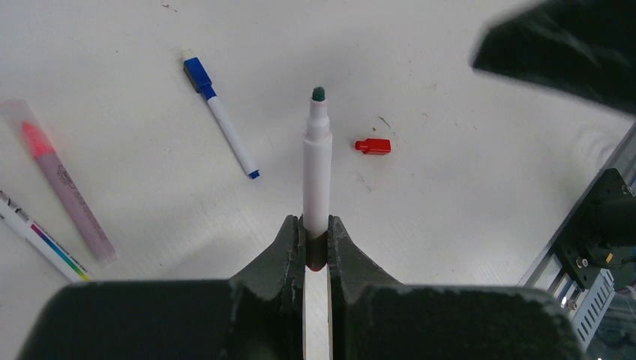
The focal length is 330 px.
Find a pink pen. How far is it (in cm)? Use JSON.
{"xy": [16, 110], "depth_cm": 20.7}
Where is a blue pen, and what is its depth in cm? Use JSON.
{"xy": [193, 67], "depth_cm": 24.8}
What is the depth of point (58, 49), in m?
0.224
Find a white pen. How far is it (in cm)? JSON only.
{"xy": [47, 245], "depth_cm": 19.5}
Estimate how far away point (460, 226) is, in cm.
34.2
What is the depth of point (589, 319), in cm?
40.5
